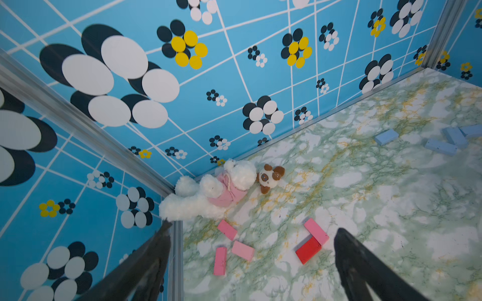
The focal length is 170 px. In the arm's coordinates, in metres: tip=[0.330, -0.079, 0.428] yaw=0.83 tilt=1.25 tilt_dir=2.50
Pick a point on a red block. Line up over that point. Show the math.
Red block: pixel (308, 250)
Where the gripper would land: (302, 296)
Offset right in the image ≈ 0.035 m
Offset up in the image ≈ 0.082 m
Image right, in the arm's axes = (cos(yaw), sin(yaw)) = (cos(0.83), sin(0.83)) = (0.675, 0.738)
Image up, in the arm's axes = (-sin(yaw), cos(yaw)) = (-0.738, 0.675)
Move = offset right × image right + offset up × image up = 0.035 × (0.675, 0.738) + 0.082 × (-0.738, 0.675) = (-0.037, 0.081) m
Goal = tip + move = (0.330, -0.079) + (-0.037, 0.081) = (0.293, 0.002) m
Distance to move = √((-0.037)² + 0.081²) = 0.089 m
Lined up to begin with (within 0.02 m)? 0.089 ≥ 0.02, so no
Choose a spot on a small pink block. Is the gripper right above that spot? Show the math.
Small pink block: pixel (315, 230)
Where the gripper would land: (302, 296)
Offset right in the image ≈ 0.062 m
Offset up in the image ≈ 0.123 m
Image right, in the arm's axes = (cos(yaw), sin(yaw)) = (cos(0.83), sin(0.83)) = (0.675, 0.738)
Image up, in the arm's axes = (-sin(yaw), cos(yaw)) = (-0.738, 0.675)
Move = offset right × image right + offset up × image up = 0.062 × (0.675, 0.738) + 0.123 × (-0.738, 0.675) = (-0.049, 0.129) m
Goal = tip + move = (0.330, -0.079) + (-0.049, 0.129) = (0.281, 0.050) m
Distance to move = √((-0.049)² + 0.129²) = 0.138 m
Lined up (within 0.02 m)? 0.138 ≥ 0.02, so no
